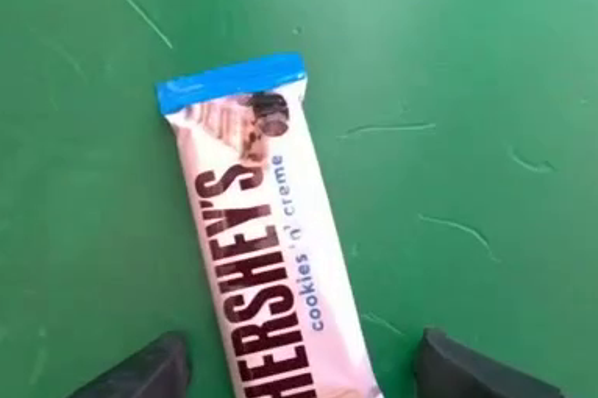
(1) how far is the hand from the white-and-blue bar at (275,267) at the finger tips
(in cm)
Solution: 2.3
